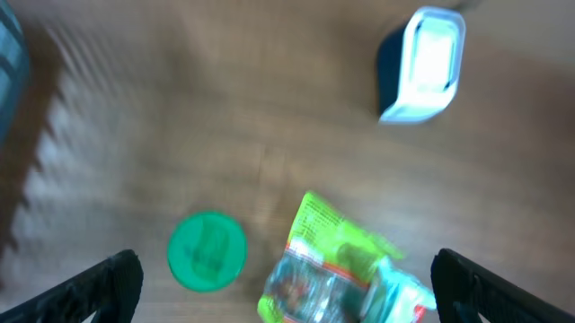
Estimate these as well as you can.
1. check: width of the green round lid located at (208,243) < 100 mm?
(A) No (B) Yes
(B)
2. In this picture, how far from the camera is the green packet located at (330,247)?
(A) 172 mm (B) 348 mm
(B)
